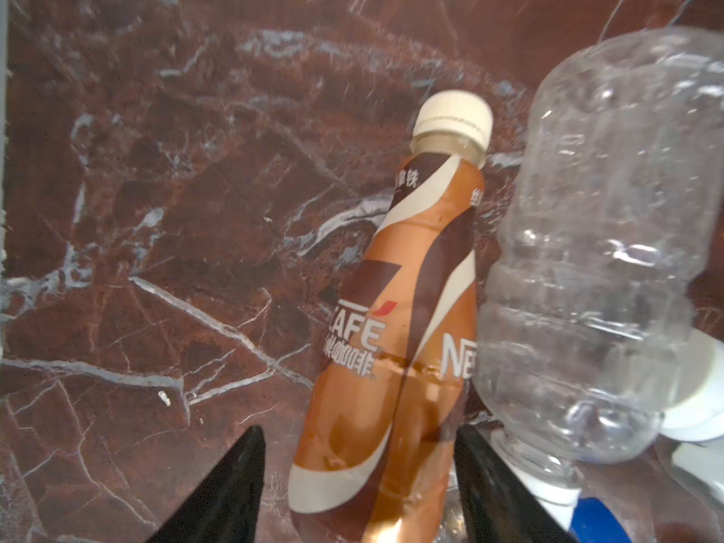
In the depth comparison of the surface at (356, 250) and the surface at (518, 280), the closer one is the surface at (518, 280).
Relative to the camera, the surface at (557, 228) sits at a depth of 107 mm.
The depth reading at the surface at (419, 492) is 95 mm.
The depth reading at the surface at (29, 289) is 167 mm.
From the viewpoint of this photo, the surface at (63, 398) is 167 mm away.
